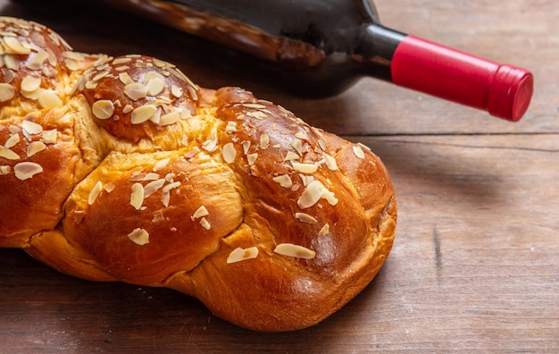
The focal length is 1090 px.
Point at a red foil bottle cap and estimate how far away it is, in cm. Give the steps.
Pixel: (463, 78)
Edges: (393, 56), (530, 97)
Size in the image = sqrt((530 - 393)**2 + (97 - 56)**2) = 143 px
Real size ~ 6.2 cm
Distance = focal length * real size / size in the image = 1090 * 6.2 / 143 = 47.3 cm
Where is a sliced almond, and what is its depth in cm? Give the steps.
Pixel: (295, 251)
Edges: (275, 248), (315, 255)
Size in the image = sqrt((315 - 275)**2 + (255 - 248)**2) = 41 px
Real size ~ 1.6 cm
Distance = focal length * real size / size in the image = 1090 * 1.6 / 41 = 42.5 cm
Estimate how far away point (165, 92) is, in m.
0.445
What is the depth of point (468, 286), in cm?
46.5
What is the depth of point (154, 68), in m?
0.454
